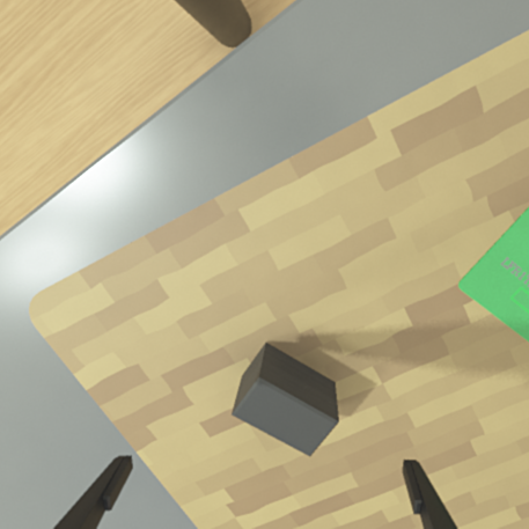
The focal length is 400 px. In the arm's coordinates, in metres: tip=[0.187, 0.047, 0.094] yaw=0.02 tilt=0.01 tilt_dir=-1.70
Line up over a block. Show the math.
Block: at (287, 401)
Spot straight below the gripper: (283, 337)
Offset right in the picture ≈ 0.004 m
Offset up in the picture ≈ -0.012 m
Picture right, in the arm's axes = (cos(yaw), sin(yaw)) = (cos(0.02), sin(0.02)) = (1.000, 0.020)
Picture up, in the arm's axes = (-sin(yaw), cos(yaw)) = (-0.020, 1.000)
Move = offset right × picture right + offset up × picture up = 0.004 × (1.000, 0.020) + (-0.012) × (-0.020, 1.000) = (0.004, -0.012) m
Target = tip + move = (0.187, 0.047) + (0.004, -0.012) = (0.191, 0.035) m
Length of the move = √(0.004² + (-0.012)²) = 0.013 m
Lined up before moving (within 0.02 m)? 0.013 < 0.02, so yes
